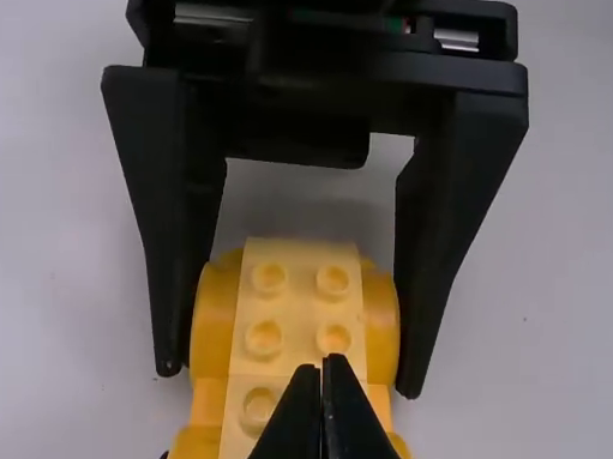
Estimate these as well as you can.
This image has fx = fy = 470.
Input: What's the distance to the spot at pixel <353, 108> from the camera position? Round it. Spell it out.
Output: Twelve centimetres.
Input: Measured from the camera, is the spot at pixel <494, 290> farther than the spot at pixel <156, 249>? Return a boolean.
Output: True
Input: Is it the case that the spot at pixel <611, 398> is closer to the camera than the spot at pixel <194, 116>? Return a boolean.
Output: False
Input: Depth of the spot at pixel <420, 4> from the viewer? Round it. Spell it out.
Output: Eleven centimetres.
